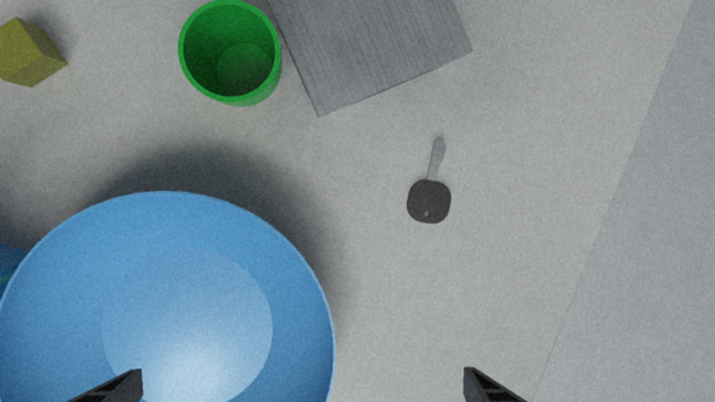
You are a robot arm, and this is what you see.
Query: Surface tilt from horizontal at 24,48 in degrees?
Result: About 0 deg.
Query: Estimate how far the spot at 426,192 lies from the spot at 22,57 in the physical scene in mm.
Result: About 240 millimetres.
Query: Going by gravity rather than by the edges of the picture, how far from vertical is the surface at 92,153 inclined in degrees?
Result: About 90 deg.
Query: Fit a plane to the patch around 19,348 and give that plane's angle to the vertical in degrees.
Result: About 26 deg.
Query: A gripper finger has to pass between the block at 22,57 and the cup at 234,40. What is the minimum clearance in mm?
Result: About 80 millimetres.
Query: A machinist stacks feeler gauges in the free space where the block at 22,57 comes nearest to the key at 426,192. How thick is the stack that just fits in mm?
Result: About 219 millimetres.
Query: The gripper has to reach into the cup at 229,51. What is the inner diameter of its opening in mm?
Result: About 44 millimetres.
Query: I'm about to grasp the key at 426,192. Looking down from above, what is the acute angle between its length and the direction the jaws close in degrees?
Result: About 79 deg.
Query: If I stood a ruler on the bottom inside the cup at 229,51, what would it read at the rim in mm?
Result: About 62 millimetres.
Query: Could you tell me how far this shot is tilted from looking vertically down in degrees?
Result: About 7 deg.
